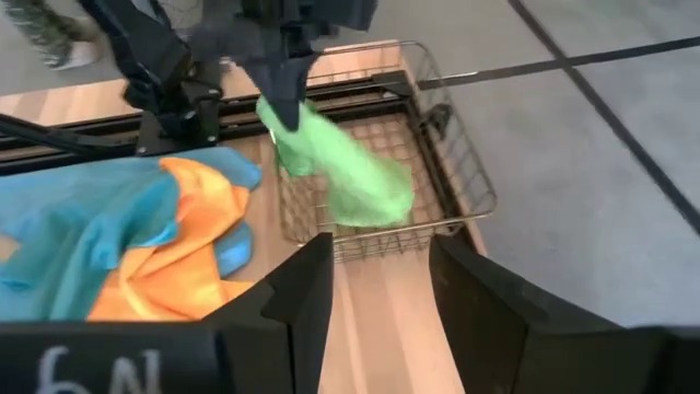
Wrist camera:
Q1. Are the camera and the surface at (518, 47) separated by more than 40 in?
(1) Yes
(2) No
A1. (1) Yes

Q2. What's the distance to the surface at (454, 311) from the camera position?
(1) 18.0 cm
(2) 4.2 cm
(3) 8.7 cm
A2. (3) 8.7 cm

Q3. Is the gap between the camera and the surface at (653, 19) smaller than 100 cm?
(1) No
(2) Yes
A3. (1) No

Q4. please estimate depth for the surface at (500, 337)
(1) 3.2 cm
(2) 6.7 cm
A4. (2) 6.7 cm

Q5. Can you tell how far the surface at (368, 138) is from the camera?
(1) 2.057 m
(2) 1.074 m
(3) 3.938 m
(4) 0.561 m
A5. (4) 0.561 m

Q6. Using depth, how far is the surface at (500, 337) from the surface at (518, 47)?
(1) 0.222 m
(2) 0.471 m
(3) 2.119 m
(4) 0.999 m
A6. (3) 2.119 m

